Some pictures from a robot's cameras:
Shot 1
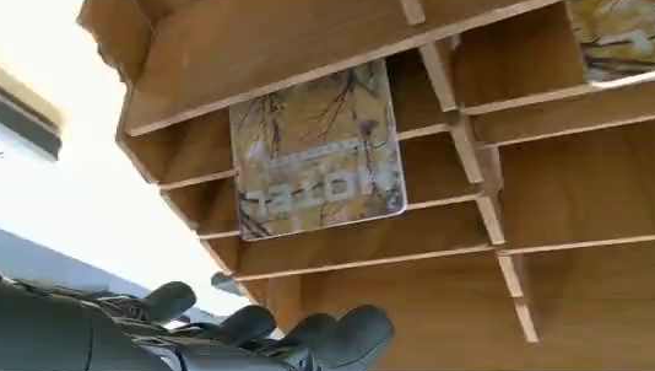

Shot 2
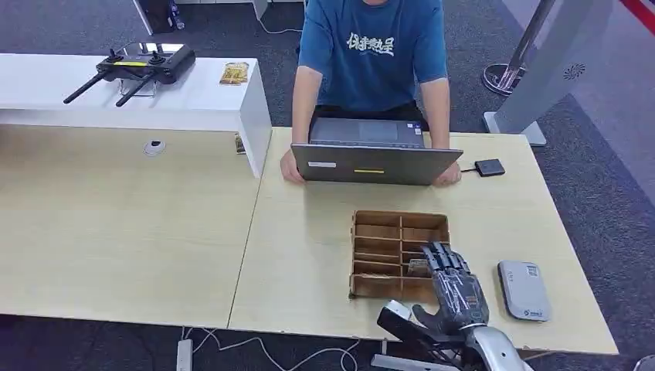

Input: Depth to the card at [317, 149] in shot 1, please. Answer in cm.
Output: 15.4 cm
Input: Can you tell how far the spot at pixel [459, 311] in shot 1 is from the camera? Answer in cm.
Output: 21.7 cm
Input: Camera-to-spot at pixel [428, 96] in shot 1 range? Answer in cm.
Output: 15.3 cm
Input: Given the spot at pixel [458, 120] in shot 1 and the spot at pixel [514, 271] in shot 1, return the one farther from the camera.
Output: The spot at pixel [514, 271] in shot 1
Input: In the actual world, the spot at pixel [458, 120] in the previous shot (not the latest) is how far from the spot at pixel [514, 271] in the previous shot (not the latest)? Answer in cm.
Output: 5.9 cm
